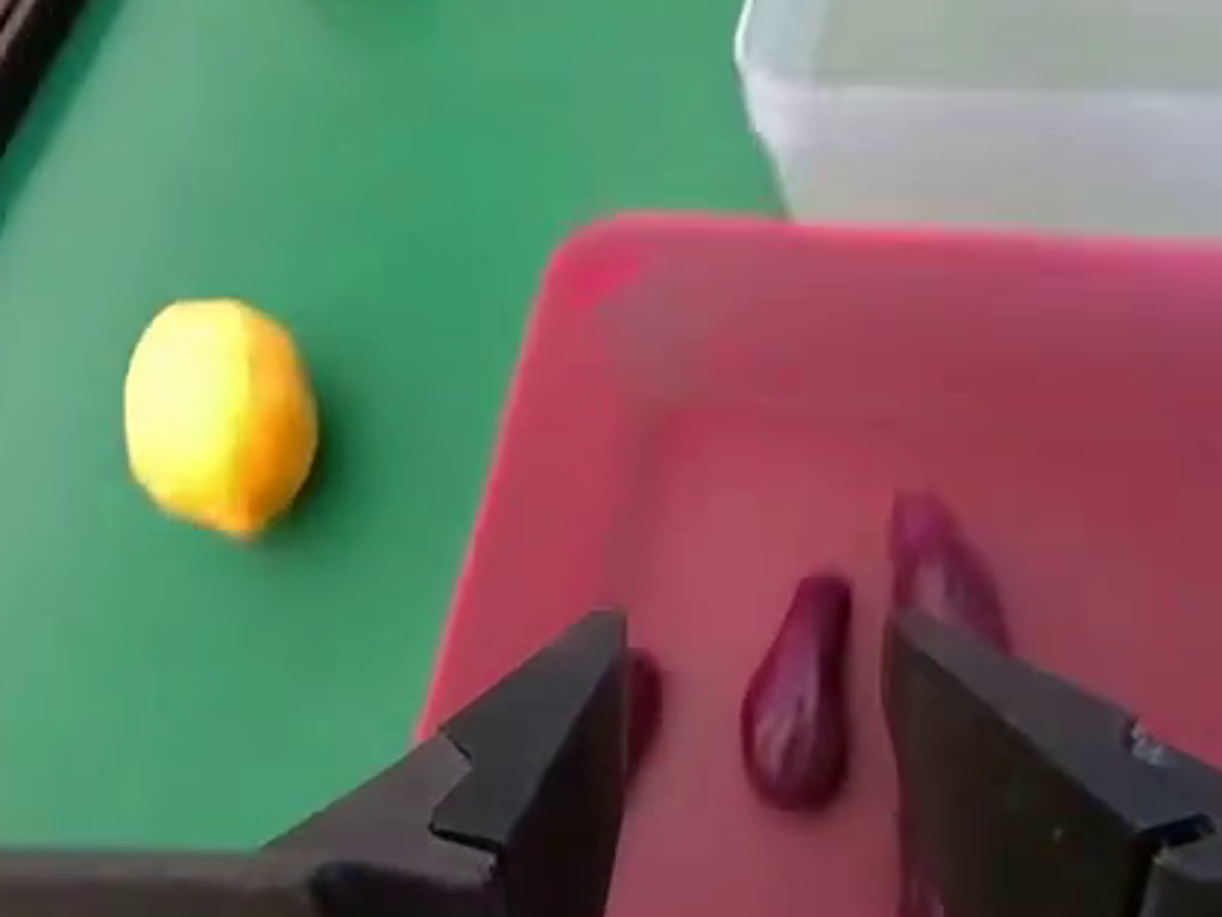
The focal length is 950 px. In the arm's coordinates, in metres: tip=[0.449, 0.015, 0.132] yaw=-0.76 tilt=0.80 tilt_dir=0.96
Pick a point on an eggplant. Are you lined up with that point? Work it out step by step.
Eggplant: at (795, 742)
Where the gripper would land if lowered straight down: (798, 816)
Offset right in the picture ≈ 0.001 m
Offset up in the picture ≈ 0.013 m
Picture right, in the arm's axes = (cos(yaw), sin(yaw)) = (cos(-0.76), sin(-0.76)) = (0.725, -0.689)
Picture up, in the arm's axes = (-sin(yaw), cos(yaw)) = (0.689, 0.725)
Move = offset right * picture right + offset up * picture up = 0.001 * (0.725, -0.689) + 0.013 * (0.689, 0.725) = (0.010, 0.009) m
Goal = tip + move = (0.449, 0.015) + (0.010, 0.009) = (0.459, 0.024) m
Distance to move = sqrt(0.010^2 + 0.009^2) = 0.013 m
Lined up (within 0.02 m)? 0.013 < 0.02, so yes
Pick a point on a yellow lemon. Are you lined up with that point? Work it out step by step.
Yellow lemon: at (215, 391)
Where the gripper would land if lowered straight down: (798, 816)
Offset right in the picture ≈ -0.147 m
Offset up in the picture ≈ 0.106 m
Picture right, in the arm's axes = (cos(yaw), sin(yaw)) = (cos(-0.76), sin(-0.76)) = (0.725, -0.689)
Picture up, in the arm's axes = (-sin(yaw), cos(yaw)) = (0.689, 0.725)
Move = offset right * picture right + offset up * picture up = -0.147 * (0.725, -0.689) + 0.106 * (0.689, 0.725) = (-0.034, 0.178) m
Goal = tip + move = (0.449, 0.015) + (-0.034, 0.178) = (0.415, 0.193) m
Distance to move = sqrt((-0.034)^2 + 0.178^2) = 0.181 m
Lined up (within 0.02 m)? 0.181 >= 0.02, so no
